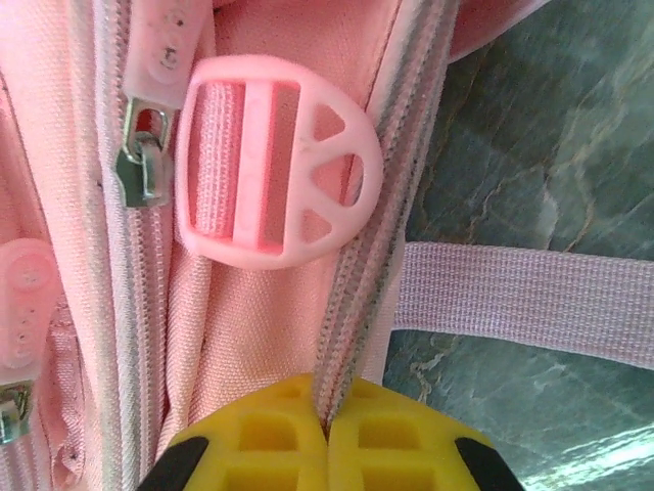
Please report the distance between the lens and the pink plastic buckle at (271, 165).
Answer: 0.070 meters from the camera.
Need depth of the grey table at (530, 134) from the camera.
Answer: Maybe 0.113 meters.
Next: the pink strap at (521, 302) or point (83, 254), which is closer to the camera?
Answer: Point (83, 254) is in front.
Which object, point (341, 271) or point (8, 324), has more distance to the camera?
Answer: Point (8, 324) is further away.
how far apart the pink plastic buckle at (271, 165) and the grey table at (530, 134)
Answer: Roughly 0.081 meters in a straight line.
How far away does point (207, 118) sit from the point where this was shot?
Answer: 0.071 meters.
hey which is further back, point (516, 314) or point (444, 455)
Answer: Point (516, 314) is the more distant one.
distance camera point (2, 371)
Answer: Depth: 0.106 meters.
